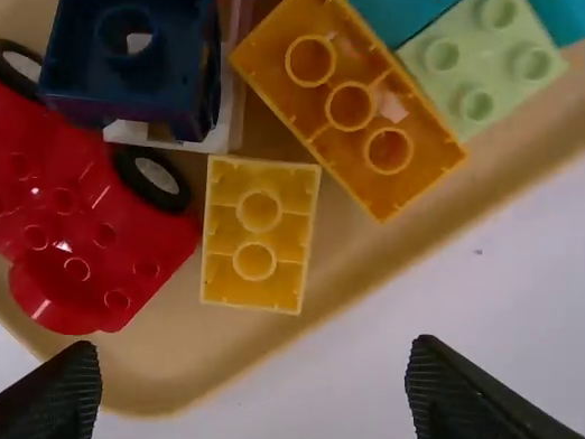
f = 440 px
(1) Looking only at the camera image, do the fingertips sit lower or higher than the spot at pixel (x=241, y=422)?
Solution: higher
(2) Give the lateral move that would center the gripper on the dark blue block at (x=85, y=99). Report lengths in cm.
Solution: left: 3.6 centimeters
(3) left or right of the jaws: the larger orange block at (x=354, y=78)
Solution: right
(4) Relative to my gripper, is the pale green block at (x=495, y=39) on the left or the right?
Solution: right
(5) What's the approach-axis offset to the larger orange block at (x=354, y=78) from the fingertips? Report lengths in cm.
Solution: ~5.0 centimeters
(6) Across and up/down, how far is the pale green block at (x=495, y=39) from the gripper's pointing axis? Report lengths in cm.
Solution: right: 6.1 centimeters / up: 6.2 centimeters
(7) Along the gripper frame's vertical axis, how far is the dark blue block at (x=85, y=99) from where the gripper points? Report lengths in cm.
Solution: up: 5.2 centimeters
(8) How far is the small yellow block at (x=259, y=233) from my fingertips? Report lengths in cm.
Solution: ~4.5 centimeters
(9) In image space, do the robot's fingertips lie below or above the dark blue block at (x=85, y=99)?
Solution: below
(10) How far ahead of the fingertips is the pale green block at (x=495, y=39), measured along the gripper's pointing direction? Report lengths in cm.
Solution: ~4.6 centimeters
